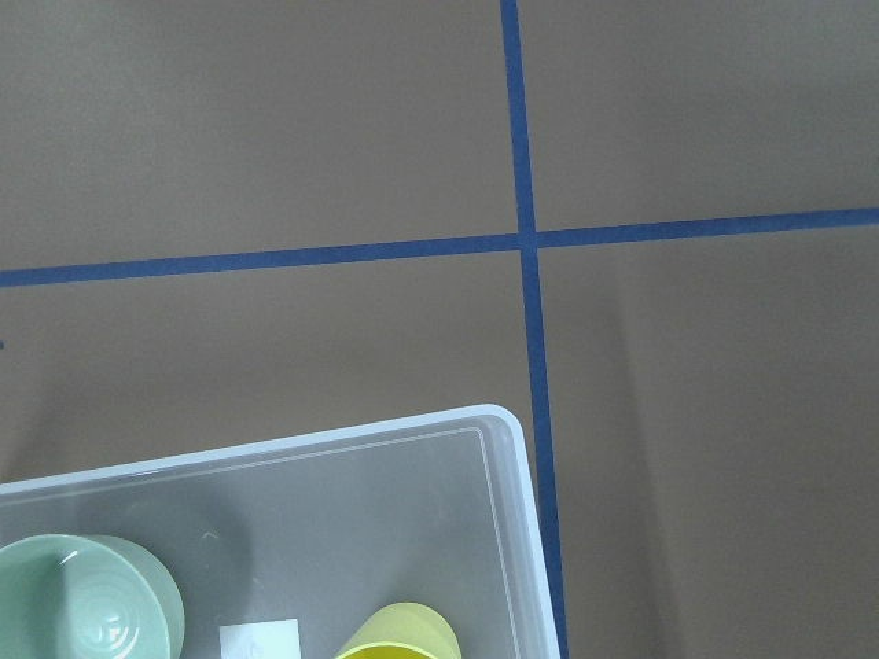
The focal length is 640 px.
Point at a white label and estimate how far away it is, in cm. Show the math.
Pixel: (257, 639)
Edges: (220, 639), (298, 639)
Size in pixels = 298 - 220 = 78 px
Real size ≈ 4.4 cm
Depth = focal length · real size / size in pixels = 640 · 4.4 / 78 = 36.1 cm
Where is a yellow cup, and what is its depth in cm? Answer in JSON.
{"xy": [404, 630], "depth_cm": 29.5}
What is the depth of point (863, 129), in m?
0.364
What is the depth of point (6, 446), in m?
0.370
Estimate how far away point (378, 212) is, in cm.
37.2
